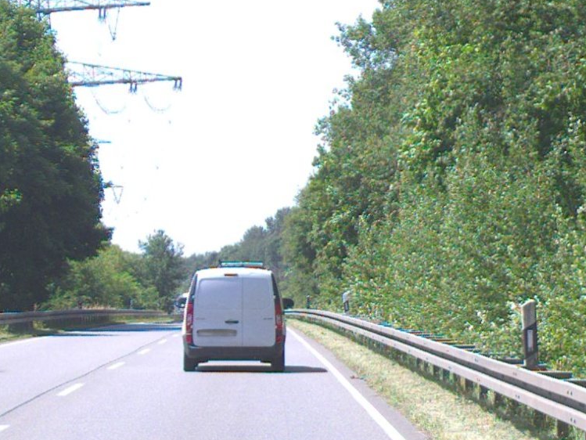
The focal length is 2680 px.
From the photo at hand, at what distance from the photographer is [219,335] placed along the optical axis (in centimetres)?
4451

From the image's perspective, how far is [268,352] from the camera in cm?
4449

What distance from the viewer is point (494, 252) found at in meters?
47.0

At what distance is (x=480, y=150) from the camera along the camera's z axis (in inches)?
2036

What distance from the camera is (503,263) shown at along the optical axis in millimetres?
46784

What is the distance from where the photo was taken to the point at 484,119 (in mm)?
56839
